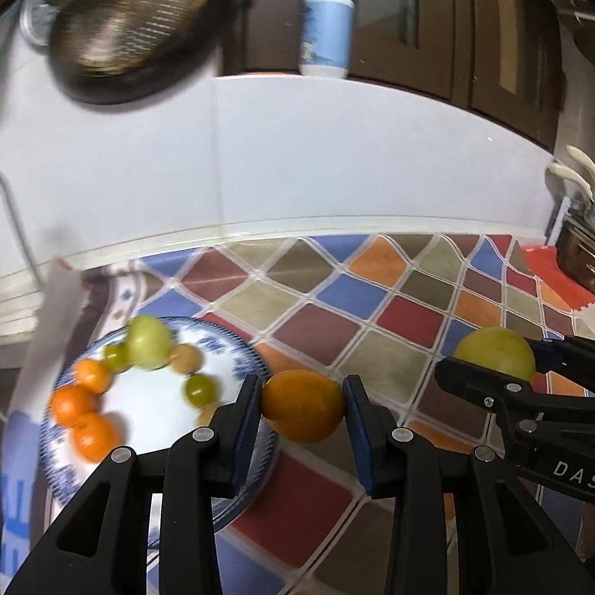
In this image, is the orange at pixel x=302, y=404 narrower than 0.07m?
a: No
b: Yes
b
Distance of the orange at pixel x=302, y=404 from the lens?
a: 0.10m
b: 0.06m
a
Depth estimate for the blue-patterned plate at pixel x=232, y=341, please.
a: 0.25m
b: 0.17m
a
